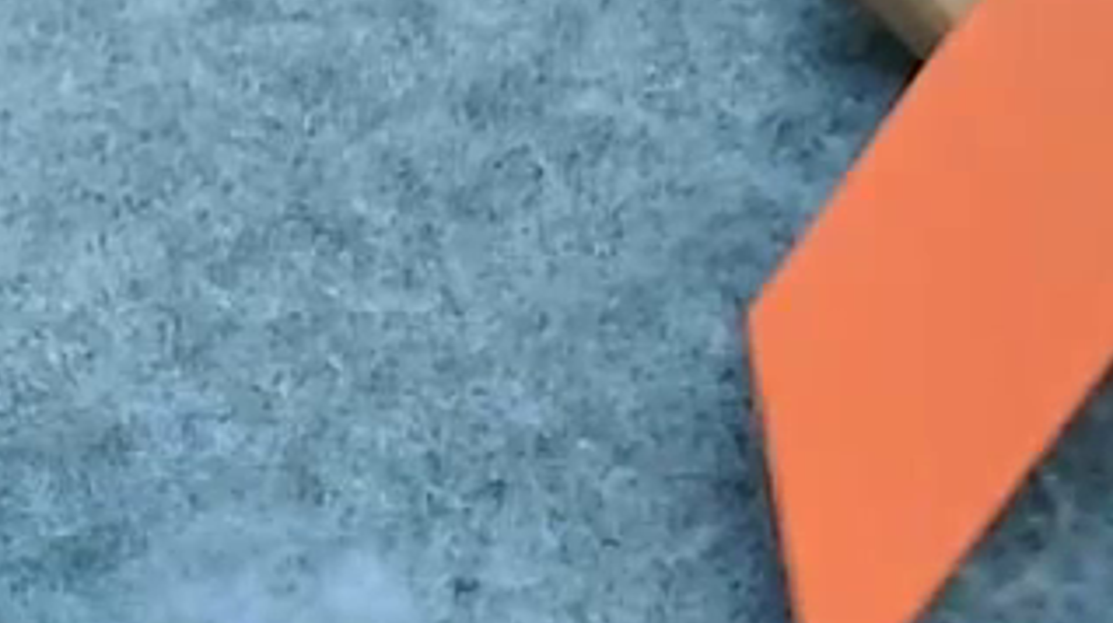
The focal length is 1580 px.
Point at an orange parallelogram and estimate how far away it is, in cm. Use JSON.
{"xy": [1013, 225], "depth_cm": 11.5}
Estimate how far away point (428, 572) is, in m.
0.130
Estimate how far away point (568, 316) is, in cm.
13.2
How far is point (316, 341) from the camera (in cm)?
13.4
